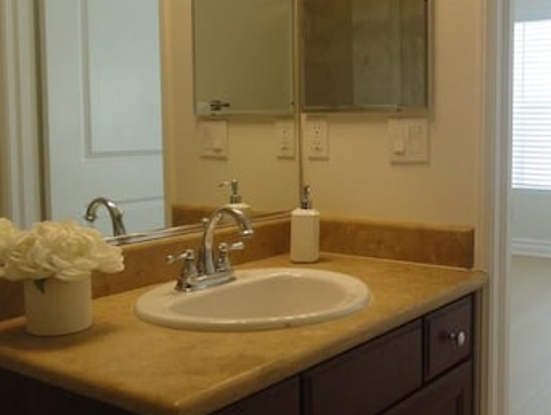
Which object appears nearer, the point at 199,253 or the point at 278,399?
the point at 278,399

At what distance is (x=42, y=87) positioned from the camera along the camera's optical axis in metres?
1.46

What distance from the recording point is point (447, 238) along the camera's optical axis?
1.73m

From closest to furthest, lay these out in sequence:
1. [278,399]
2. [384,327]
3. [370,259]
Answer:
[278,399] < [384,327] < [370,259]

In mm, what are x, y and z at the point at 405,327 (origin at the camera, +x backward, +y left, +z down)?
(-1422, -265, 242)

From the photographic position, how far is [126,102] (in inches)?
65.9

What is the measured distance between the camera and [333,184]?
1.98 meters

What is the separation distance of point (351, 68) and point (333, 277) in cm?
64

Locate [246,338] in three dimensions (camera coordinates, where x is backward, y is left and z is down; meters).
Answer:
(-1.22, 0.05, 0.22)

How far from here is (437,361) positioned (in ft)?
5.06

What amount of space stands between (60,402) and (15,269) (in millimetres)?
226

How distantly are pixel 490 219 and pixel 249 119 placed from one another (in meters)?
0.74

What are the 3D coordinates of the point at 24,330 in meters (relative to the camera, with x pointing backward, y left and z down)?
(-1.28, 0.43, 0.21)

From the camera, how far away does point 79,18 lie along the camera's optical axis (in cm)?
154

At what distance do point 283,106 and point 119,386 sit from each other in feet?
3.88

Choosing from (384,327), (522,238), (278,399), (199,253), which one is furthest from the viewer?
(522,238)

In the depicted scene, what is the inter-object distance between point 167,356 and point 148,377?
0.31 feet

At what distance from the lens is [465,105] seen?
169 cm

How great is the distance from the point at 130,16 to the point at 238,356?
90 centimetres

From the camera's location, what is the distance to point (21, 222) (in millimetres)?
1426

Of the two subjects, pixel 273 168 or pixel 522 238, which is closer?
pixel 273 168

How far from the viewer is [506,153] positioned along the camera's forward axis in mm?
1699
